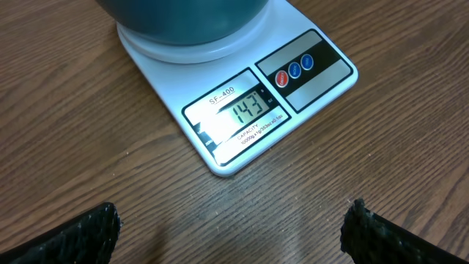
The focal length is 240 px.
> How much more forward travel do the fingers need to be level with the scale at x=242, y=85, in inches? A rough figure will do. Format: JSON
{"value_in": 5}
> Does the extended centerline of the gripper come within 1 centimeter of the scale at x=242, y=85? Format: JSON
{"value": false}
